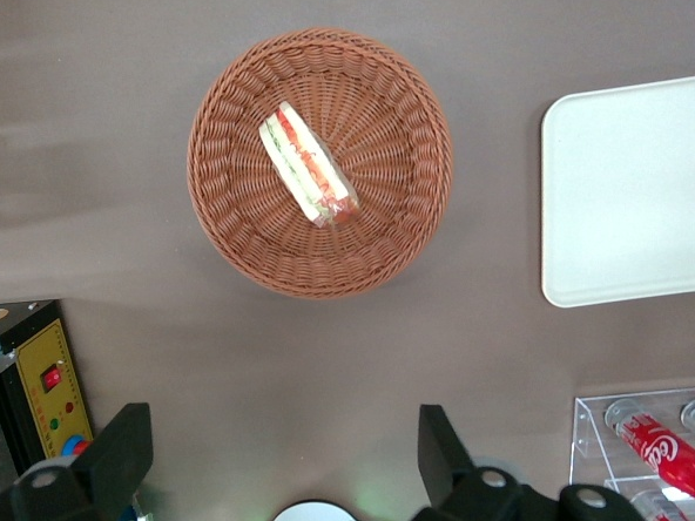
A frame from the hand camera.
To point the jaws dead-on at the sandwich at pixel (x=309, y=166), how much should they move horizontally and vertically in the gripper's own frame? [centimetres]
Right by 0.1 cm and up by 10.2 cm
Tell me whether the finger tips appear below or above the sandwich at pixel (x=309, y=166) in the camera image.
Below
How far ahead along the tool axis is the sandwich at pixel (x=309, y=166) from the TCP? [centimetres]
Approximately 31.5 cm
